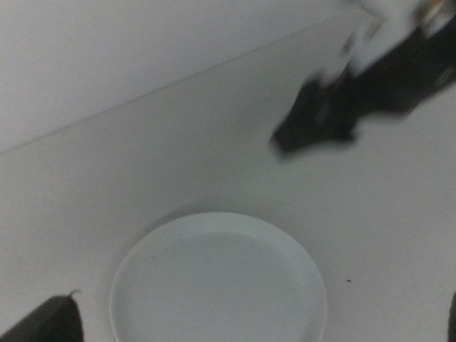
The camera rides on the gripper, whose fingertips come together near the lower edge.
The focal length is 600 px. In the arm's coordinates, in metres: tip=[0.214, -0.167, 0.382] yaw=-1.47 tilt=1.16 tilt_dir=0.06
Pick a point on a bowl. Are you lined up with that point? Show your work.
Bowl: pixel (218, 301)
Going straight down, the gripper lands: below the picture
Gap right in the picture ~ -0.002 m
Gap up in the picture ~ 0.243 m
Picture right, in the arm's axes = (cos(yaw), sin(yaw)) = (cos(-1.47), sin(-1.47)) = (0.101, -0.995)
Picture up, in the arm's axes = (-sin(yaw), cos(yaw)) = (0.995, 0.101)
Move = gap right * picture right + gap up * picture up = -0.002 * (0.101, -0.995) + 0.243 * (0.995, 0.101) = (0.242, 0.027) m
Target = tip + move = (0.214, -0.167) + (0.242, 0.027) = (0.456, -0.140) m
Distance to move = sqrt(0.242**2 + 0.027**2) = 0.244 m
Lined up (within 0.02 m)? 0.244 >= 0.02, so no
